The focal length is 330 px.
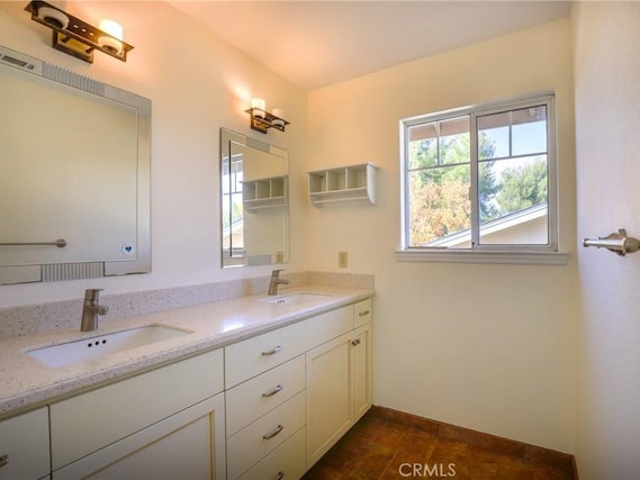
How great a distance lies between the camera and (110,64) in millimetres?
1447

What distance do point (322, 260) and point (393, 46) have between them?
154cm

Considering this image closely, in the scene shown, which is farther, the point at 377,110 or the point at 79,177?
the point at 377,110

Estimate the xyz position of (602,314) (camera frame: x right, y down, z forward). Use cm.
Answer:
(96, 25, 107)

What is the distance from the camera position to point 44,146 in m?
1.25

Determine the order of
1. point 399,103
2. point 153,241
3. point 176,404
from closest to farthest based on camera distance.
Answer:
point 176,404, point 153,241, point 399,103

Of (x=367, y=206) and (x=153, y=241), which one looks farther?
(x=367, y=206)

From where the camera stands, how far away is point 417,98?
7.15ft

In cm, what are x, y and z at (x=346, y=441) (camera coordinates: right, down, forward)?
(17, 124, 199)

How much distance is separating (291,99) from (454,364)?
7.21 feet

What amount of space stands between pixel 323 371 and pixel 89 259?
1.21 metres

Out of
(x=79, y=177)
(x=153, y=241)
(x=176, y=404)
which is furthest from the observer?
(x=153, y=241)

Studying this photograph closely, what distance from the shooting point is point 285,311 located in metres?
1.56

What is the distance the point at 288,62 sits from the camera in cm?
222

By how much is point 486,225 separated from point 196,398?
181cm

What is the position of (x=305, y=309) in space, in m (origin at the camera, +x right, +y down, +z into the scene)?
(-0.07, 0.34, 1.61)

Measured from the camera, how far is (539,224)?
1.84m

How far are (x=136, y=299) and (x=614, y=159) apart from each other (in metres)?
1.83

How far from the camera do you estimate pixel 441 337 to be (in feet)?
6.78

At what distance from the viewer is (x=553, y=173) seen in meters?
1.78

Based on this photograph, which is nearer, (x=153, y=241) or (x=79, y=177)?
(x=79, y=177)

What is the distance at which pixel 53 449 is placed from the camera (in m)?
0.82

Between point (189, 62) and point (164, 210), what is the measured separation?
825 millimetres
